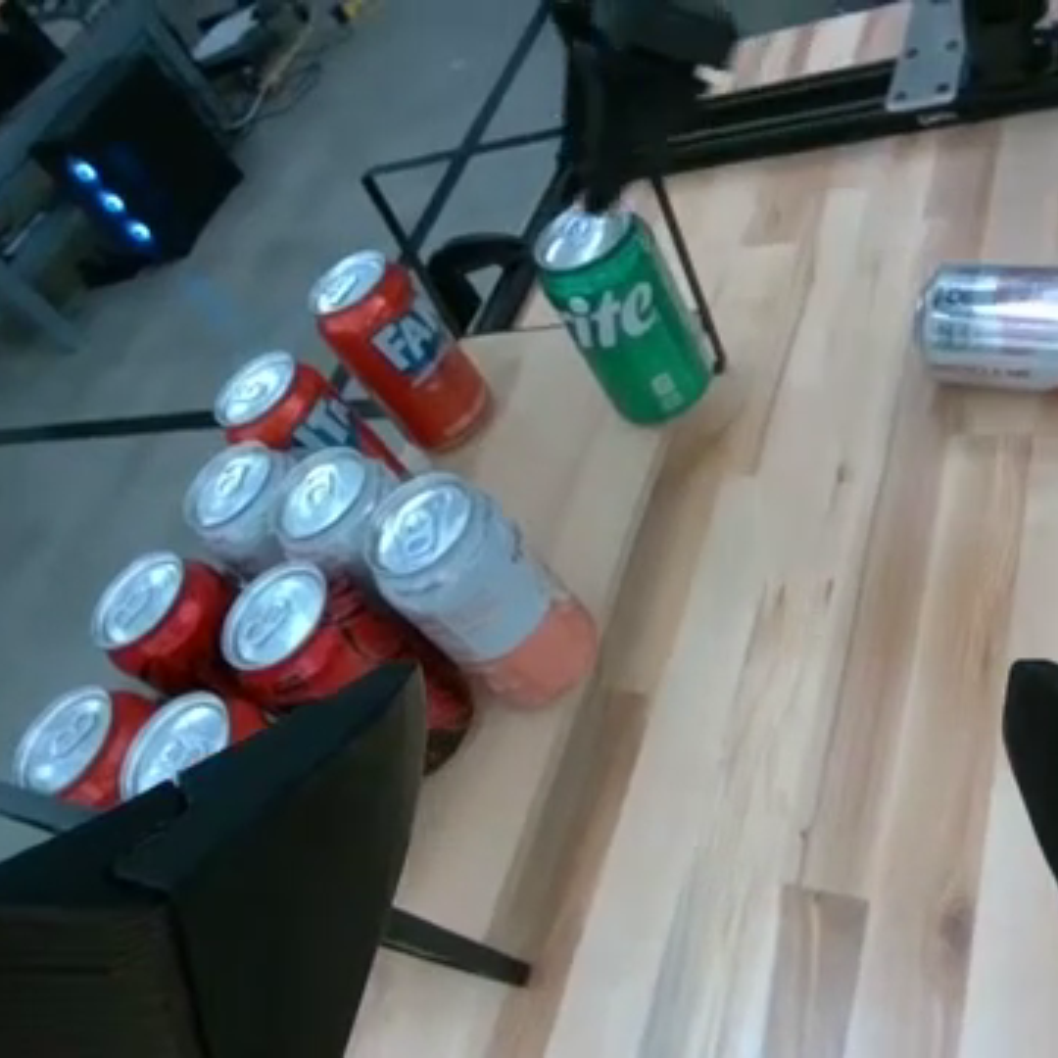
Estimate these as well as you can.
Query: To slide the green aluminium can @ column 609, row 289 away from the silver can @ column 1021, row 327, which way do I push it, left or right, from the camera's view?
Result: Left
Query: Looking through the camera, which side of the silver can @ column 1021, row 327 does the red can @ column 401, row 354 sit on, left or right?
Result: Left
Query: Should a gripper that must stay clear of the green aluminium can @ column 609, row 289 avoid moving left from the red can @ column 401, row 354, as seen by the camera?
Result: No
